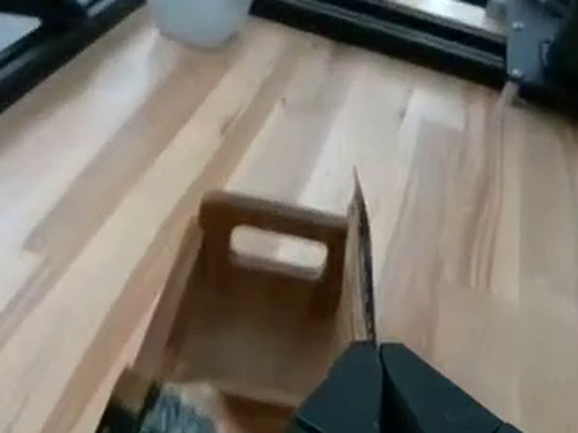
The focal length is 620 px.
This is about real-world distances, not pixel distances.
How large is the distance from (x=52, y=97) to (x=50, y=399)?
0.225 m

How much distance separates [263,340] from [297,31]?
0.347 m

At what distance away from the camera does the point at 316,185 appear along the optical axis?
1.251 feet

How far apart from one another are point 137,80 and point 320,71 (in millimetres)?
141

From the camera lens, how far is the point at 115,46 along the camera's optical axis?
18.47 inches

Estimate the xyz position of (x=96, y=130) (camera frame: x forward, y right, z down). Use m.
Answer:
(0.387, -0.116, -0.052)

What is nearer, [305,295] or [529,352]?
[305,295]

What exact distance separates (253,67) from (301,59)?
0.046 meters

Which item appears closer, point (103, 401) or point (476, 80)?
point (103, 401)

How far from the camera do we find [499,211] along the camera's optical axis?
0.391 m

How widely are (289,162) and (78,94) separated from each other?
0.472 ft

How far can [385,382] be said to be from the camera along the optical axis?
3.37 inches

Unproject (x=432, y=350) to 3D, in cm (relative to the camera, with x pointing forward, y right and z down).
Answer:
(29.3, 7.0, 6.6)

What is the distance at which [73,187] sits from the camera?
343 millimetres

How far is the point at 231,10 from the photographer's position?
480 millimetres

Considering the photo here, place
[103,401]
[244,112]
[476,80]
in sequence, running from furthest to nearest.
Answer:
[476,80] → [244,112] → [103,401]

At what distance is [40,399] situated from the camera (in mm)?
243

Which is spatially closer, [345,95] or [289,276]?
[289,276]

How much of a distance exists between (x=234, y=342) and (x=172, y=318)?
56 mm

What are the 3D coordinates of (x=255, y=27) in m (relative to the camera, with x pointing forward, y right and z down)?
(0.534, -0.027, -0.157)

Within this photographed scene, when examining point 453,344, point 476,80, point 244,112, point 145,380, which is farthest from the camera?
point 476,80

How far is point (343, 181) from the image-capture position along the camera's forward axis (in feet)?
1.272

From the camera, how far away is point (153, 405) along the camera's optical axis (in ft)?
0.592
